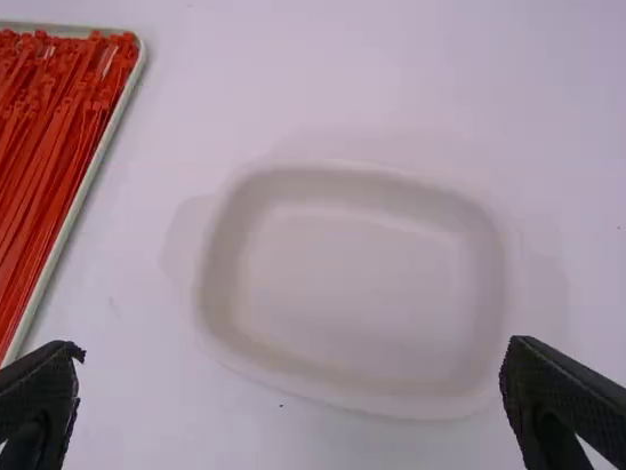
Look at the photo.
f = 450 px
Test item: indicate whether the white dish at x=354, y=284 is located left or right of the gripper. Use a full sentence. For alignment with the white dish at x=354, y=284, the direction of travel is right.
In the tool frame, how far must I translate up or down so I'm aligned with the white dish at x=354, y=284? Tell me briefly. It's 0.109 metres down in the gripper's frame.
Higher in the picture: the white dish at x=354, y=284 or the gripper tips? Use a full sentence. The white dish at x=354, y=284 is higher in the picture.
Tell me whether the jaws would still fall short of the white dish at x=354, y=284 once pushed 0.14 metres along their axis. Yes.
